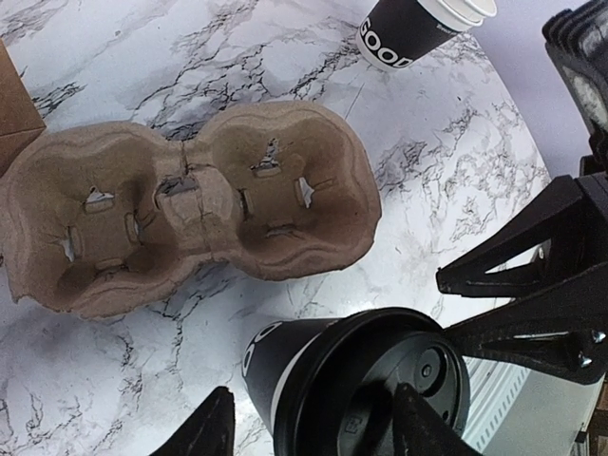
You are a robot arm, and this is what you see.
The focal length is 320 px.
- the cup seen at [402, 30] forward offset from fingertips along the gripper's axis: 23 cm
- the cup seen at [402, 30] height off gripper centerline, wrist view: up 15 cm
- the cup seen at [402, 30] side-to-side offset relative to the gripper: right 8 cm
